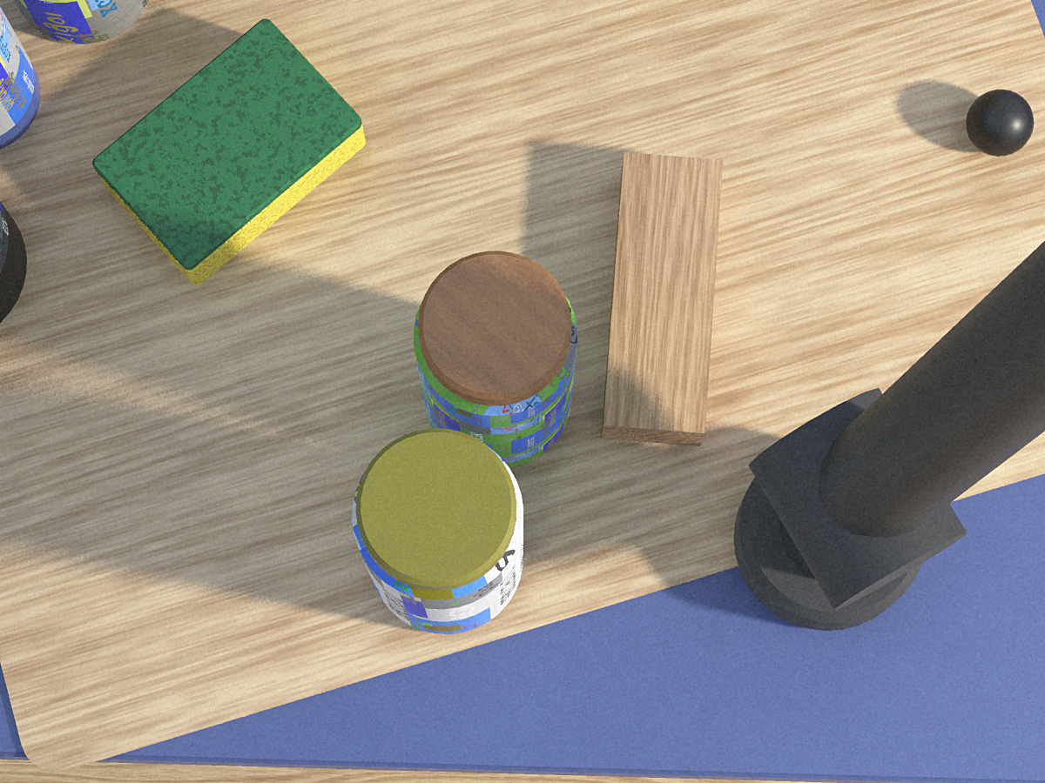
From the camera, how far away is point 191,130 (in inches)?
41.33

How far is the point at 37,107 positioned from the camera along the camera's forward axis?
42.66 inches

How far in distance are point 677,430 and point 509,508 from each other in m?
0.14

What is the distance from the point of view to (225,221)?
104.1cm

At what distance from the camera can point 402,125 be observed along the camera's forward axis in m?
1.08

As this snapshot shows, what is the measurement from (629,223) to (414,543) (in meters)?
0.21

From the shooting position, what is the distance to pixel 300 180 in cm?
105.3

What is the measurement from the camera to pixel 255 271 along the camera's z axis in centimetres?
107.0

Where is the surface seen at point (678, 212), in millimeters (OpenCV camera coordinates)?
(69, -79, 1046)

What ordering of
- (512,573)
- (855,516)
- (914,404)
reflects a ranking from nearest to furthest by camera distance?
(914,404)
(855,516)
(512,573)

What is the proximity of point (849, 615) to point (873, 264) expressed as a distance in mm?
169

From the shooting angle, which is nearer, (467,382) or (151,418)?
(467,382)

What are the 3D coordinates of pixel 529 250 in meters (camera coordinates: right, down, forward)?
(0.003, -0.064, 1.072)

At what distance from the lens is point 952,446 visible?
31.85 inches

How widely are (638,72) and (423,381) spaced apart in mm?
219

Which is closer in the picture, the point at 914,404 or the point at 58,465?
the point at 914,404

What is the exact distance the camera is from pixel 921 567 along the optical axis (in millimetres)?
1043

